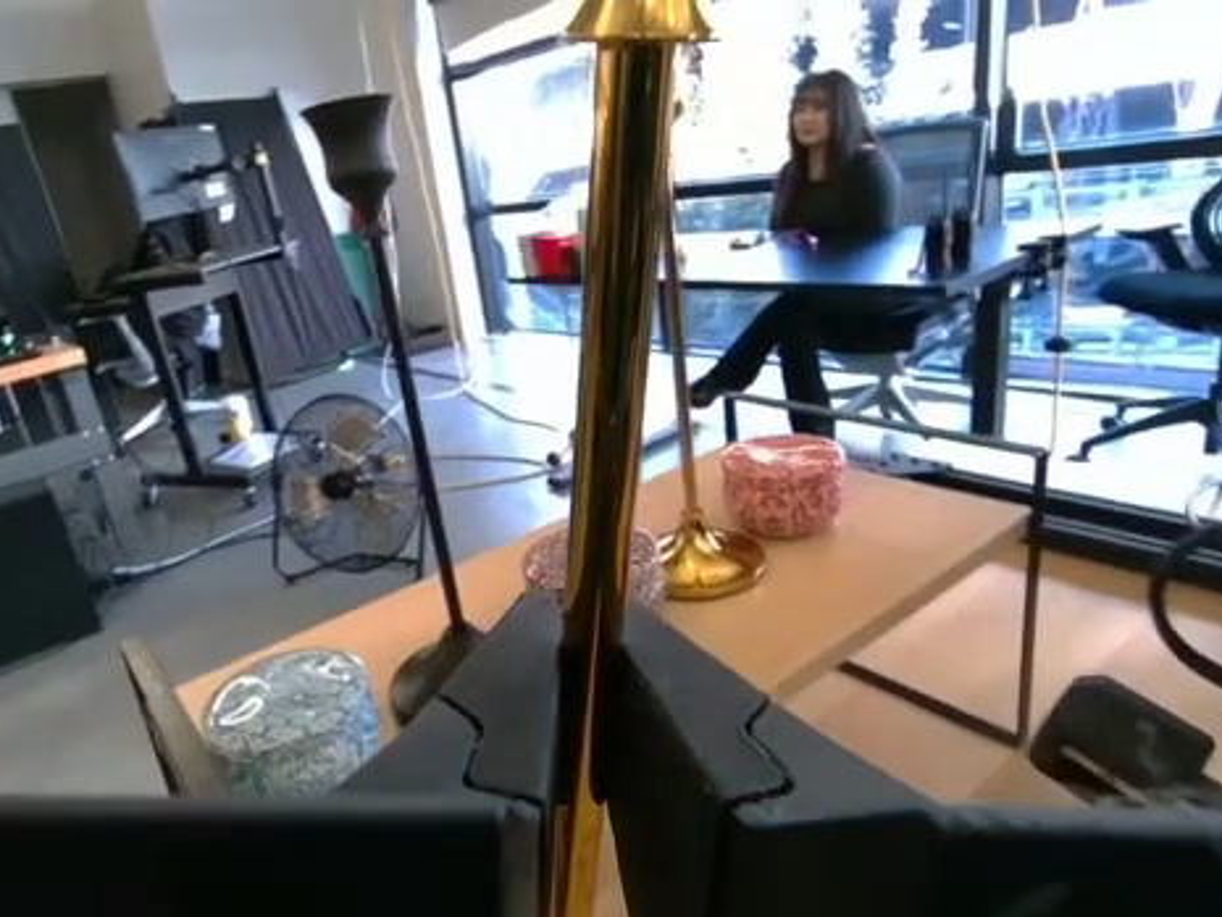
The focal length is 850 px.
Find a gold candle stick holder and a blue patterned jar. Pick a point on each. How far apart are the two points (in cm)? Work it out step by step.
Gold candle stick holder: at (713, 555), depth ≈ 42.3 cm
Blue patterned jar: at (293, 731), depth ≈ 29.4 cm
Difference in the image plane ≈ 18.6 cm
Depth difference = 42.3 - 29.4 = 12.9 cm
Straight-line distance = sqrt(difference in the image plane^2 + depth difference^2) = sqrt(18.6^2 + 12.9^2) = 22.6 cm
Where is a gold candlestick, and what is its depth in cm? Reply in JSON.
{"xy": [632, 51], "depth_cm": 7.0}
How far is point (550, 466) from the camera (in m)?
3.393
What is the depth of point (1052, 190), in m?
2.941
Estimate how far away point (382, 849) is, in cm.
3.5
